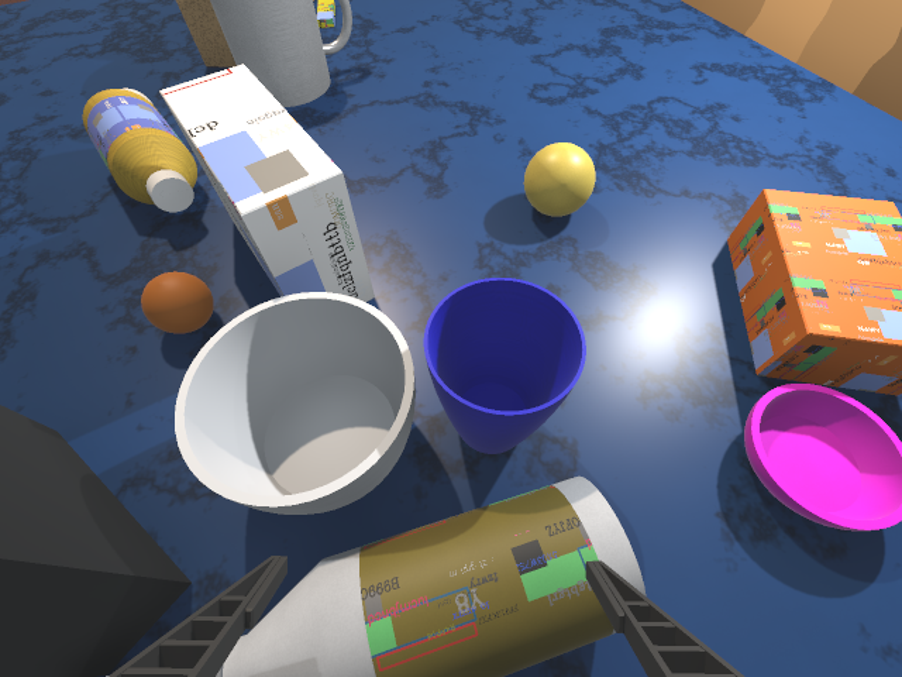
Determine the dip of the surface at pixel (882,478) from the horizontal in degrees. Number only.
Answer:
65
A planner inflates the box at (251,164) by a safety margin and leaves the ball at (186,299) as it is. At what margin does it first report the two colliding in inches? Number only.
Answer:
1.6
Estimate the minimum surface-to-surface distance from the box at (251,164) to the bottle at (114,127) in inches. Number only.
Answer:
0.9
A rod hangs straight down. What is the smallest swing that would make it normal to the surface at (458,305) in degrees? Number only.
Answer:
86
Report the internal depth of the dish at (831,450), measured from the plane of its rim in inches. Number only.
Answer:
0.8
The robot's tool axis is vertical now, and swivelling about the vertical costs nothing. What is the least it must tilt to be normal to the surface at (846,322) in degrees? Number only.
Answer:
0
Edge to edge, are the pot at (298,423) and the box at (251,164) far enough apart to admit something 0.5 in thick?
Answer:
yes
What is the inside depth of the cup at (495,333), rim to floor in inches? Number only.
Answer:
3.4
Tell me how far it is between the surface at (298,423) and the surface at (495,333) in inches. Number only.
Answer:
5.2
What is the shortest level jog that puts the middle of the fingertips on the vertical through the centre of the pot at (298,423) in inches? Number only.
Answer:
4.2
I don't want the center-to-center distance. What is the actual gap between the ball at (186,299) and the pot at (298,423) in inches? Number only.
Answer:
2.9
